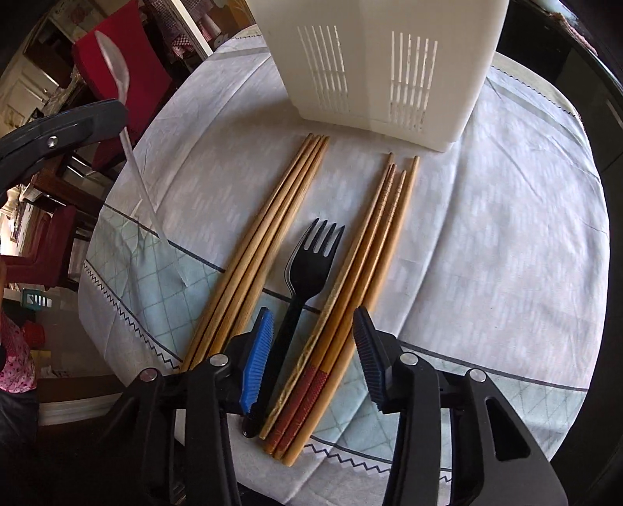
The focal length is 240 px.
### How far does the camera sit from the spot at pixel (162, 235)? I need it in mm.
192 millimeters

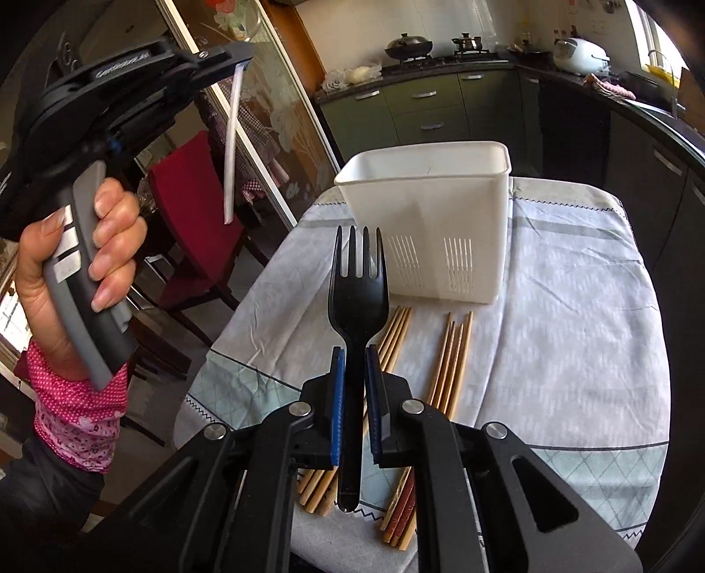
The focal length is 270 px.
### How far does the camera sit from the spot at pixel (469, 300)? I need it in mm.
276 millimeters

